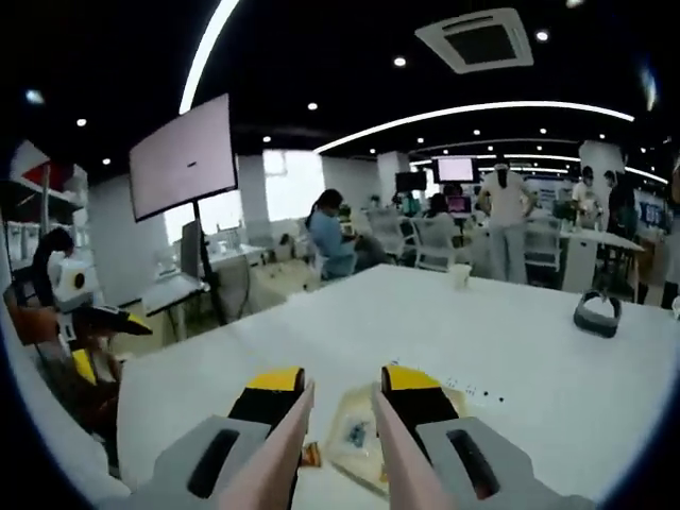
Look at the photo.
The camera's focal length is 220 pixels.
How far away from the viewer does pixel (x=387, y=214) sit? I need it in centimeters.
246.4 centimeters

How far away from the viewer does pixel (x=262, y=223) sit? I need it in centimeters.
457.3 centimeters

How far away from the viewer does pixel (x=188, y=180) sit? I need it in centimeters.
60.9 centimeters

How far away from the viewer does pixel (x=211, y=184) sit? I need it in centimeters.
61.4 centimeters

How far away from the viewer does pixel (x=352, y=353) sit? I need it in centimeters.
46.8 centimeters

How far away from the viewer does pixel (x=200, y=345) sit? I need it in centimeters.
51.0 centimeters

